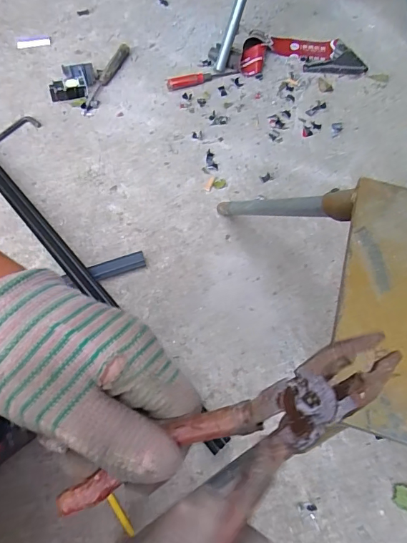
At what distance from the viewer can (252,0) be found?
1.078 m

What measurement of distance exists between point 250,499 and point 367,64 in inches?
43.30

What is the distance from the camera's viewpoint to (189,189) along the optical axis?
0.843 meters

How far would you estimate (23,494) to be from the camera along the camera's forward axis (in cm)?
61.5

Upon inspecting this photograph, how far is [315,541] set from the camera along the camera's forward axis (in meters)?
0.607

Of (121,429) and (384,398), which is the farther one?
(384,398)

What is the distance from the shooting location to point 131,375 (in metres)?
0.205

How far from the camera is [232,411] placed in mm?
206

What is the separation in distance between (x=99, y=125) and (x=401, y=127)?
0.689 metres

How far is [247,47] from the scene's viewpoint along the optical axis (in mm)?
981

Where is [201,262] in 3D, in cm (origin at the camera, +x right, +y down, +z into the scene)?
(-0.4, -1.7, 77.4)

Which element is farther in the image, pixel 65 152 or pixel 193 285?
pixel 65 152

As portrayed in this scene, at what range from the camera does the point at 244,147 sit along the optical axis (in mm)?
895

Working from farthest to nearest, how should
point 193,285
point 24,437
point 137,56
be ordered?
1. point 137,56
2. point 193,285
3. point 24,437

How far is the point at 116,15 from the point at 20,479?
1.084m

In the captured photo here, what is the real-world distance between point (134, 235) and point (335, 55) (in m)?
0.685

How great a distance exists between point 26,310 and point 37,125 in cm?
81.7

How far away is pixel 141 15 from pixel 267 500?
113.9 cm

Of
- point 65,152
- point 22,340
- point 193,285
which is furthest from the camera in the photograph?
point 65,152

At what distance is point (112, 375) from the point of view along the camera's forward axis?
0.203 meters

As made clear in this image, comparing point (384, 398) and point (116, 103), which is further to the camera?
point (116, 103)

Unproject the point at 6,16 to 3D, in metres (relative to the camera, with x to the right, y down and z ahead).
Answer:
(-0.518, -0.670, 1.045)

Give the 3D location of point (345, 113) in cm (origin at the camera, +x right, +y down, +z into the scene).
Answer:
(32.6, -36.5, 93.7)
